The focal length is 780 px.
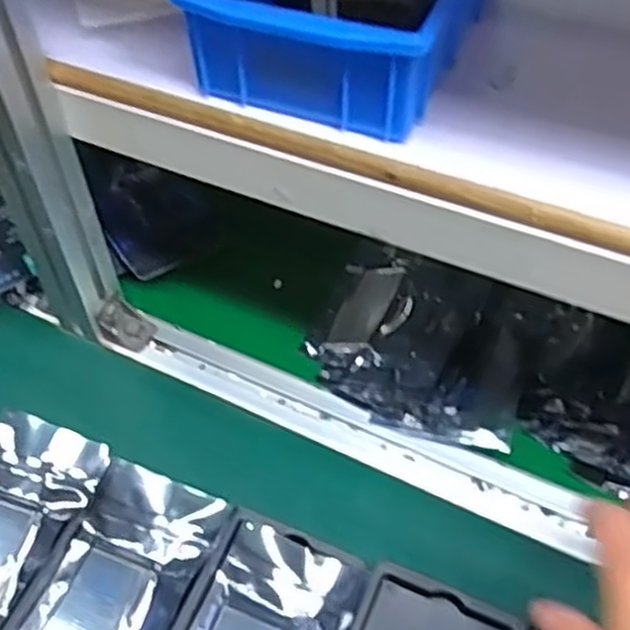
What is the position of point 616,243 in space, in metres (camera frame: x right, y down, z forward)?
(0.133, -0.032, 0.365)

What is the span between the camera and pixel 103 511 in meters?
0.50

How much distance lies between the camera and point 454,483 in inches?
21.24

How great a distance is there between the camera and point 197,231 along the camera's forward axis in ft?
2.13

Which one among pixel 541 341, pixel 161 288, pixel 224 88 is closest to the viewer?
pixel 224 88

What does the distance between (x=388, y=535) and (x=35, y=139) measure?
0.35m

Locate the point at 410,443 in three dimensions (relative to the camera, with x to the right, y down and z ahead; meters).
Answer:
(0.065, 0.091, 0.555)

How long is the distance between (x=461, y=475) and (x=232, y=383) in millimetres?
177

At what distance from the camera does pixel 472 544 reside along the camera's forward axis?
1.718 ft

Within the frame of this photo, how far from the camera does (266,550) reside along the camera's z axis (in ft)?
1.58

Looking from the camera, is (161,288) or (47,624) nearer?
(47,624)

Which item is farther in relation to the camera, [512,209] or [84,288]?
[84,288]

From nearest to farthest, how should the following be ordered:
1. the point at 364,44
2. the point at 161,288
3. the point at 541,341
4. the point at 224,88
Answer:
the point at 364,44 < the point at 224,88 < the point at 541,341 < the point at 161,288

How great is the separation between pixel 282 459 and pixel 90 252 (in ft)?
0.69

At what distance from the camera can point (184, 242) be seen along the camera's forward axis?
64.8 cm

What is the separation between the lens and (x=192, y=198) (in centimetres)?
63.9

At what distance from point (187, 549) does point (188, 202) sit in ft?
0.94

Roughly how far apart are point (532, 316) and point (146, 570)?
1.074 feet

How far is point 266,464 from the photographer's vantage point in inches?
23.19

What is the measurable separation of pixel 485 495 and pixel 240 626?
0.18 m

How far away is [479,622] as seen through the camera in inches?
18.34

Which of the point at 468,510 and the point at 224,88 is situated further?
the point at 468,510

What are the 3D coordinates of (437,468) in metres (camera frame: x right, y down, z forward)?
(0.082, 0.106, 0.545)
